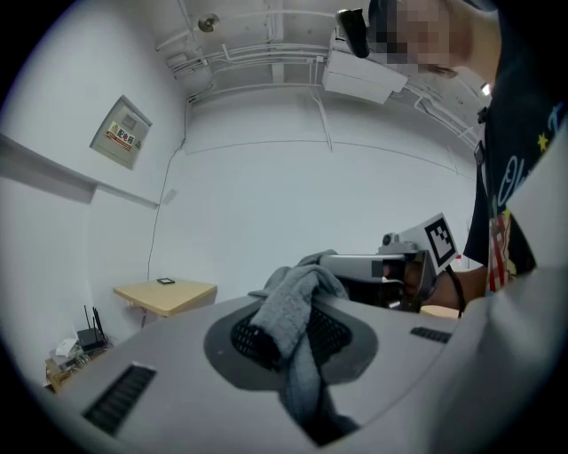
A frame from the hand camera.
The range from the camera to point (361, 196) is 117 centimetres.
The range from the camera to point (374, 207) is 115 centimetres.
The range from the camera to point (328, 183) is 118 centimetres.
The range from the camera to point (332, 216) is 114 centimetres.
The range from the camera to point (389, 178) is 119 centimetres.
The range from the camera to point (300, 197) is 117 centimetres.
